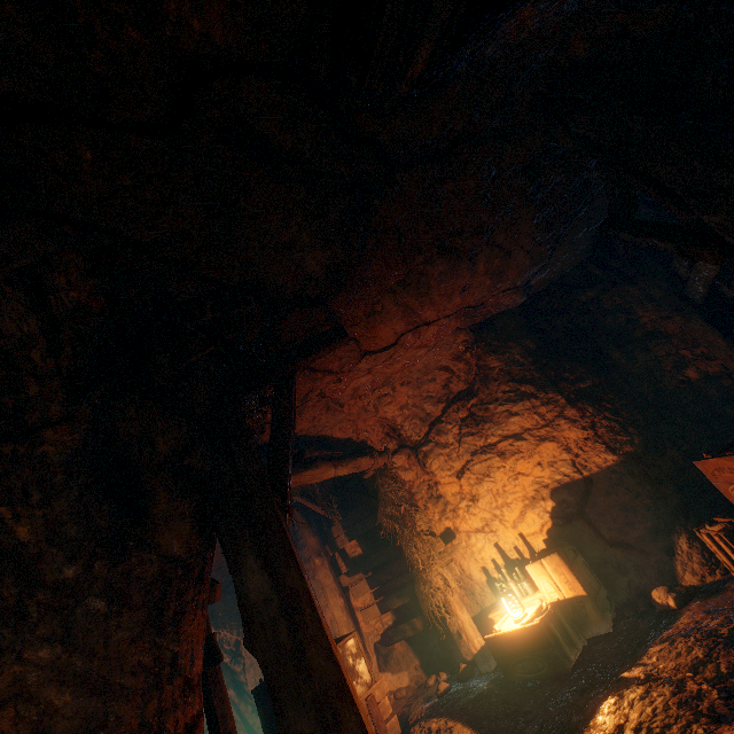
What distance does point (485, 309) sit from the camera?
602cm

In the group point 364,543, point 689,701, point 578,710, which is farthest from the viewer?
point 364,543

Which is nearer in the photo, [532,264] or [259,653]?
[259,653]

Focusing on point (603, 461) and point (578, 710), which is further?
point (603, 461)

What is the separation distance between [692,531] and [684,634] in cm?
161

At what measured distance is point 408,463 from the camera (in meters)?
7.57

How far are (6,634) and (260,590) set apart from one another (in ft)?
4.57

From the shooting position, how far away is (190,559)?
2.94 meters

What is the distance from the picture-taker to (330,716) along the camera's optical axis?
2.34 metres

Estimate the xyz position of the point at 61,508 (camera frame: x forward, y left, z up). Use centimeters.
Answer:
(240, 200, -93)

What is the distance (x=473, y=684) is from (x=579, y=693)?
2.10 meters

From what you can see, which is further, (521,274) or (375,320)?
(521,274)

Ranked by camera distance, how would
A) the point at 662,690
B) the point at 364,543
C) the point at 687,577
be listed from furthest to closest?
the point at 364,543, the point at 687,577, the point at 662,690

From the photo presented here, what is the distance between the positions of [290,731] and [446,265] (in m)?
4.25

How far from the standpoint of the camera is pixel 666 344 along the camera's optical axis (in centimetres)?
550

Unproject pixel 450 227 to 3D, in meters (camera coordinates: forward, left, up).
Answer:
(3.73, -0.85, 1.42)

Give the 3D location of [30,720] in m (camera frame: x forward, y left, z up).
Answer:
(1.89, 1.73, -1.82)

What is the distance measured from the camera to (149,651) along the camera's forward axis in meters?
2.47

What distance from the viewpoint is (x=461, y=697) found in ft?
17.6

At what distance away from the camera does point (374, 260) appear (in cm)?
364

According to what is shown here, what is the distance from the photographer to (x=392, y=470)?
7551 millimetres

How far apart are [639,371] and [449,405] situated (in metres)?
3.08

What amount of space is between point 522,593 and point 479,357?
3.85 m
